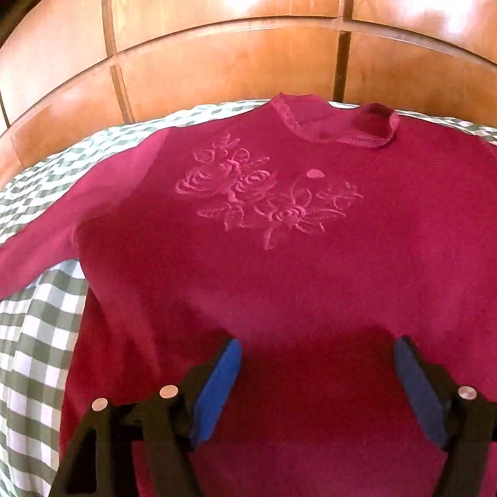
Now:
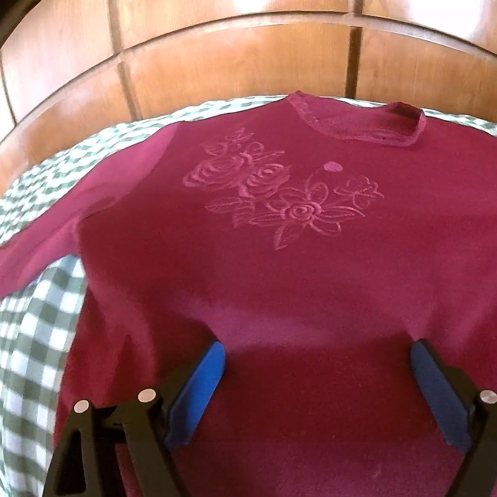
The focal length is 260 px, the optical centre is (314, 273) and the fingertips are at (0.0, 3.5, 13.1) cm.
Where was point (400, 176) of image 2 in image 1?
[378, 178]
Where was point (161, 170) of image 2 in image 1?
[154, 177]
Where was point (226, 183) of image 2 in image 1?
[216, 189]
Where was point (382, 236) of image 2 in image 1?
[361, 235]
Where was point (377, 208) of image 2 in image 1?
[357, 209]
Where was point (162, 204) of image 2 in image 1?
[156, 209]
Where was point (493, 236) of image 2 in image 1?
[471, 234]
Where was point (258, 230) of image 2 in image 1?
[248, 232]
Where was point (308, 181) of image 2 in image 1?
[292, 186]
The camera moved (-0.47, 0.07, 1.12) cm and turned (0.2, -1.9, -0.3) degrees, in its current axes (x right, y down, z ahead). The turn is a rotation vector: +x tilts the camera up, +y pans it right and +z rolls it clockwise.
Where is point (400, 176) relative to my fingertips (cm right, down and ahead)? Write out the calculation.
In image 1: (378, 178)
Lens distortion: too large to triangulate
Depth ~ 16.2 cm
Right of the camera ~ 5.8 cm
Down from the camera ~ -6.6 cm
Offset = (right, down, depth) - fingertips = (5.8, -6.6, 16.2) - (0.0, 3.5, 13.1) = (5.8, -10.1, 3.1) cm
Between the fingers? no
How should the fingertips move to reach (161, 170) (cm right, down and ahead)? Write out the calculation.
In image 1: (154, 177)
Lens distortion: too large to triangulate
Depth ~ 16.3 cm
Right of the camera ~ -11.8 cm
Down from the camera ~ -7.9 cm
Offset = (right, down, depth) - fingertips = (-11.8, -7.9, 16.3) - (0.0, 3.5, 13.1) = (-11.8, -11.4, 3.2) cm
Between the fingers? no
